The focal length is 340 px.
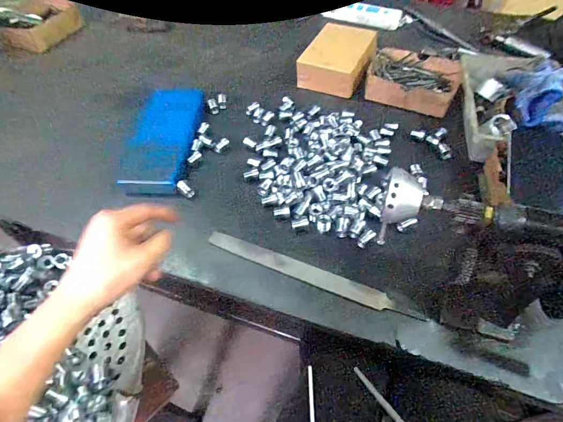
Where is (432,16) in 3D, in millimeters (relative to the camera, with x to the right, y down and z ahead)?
(382, -493, 837)

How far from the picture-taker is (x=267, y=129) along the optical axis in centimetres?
61.7

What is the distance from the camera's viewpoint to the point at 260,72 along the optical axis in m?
0.737

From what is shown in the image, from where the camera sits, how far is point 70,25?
2.613 ft

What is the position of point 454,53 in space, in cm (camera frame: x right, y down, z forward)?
(37.3, -34.1, 71.2)

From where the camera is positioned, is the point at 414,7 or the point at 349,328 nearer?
the point at 349,328

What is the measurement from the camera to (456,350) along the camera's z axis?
0.390m

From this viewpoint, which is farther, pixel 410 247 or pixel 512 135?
pixel 512 135

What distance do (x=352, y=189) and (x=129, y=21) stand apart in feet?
2.373

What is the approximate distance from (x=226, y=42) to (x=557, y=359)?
0.854 m

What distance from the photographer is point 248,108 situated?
25.94 inches

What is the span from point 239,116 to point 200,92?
0.097 metres

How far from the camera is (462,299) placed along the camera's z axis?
0.406 m

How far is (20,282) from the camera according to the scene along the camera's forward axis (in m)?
0.481

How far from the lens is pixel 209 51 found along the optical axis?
2.561 ft

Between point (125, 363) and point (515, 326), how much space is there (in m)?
0.471

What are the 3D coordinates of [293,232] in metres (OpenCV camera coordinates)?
(0.018, 0.030, 0.482)

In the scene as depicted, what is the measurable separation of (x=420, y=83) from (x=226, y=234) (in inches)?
19.15

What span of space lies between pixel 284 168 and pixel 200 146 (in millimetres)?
160

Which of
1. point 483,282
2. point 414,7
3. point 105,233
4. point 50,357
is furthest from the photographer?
point 414,7

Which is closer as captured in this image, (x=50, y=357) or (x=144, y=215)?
(x=50, y=357)

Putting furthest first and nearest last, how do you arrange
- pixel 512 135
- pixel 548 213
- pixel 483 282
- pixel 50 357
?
pixel 512 135, pixel 548 213, pixel 483 282, pixel 50 357

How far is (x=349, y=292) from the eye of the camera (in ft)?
1.405
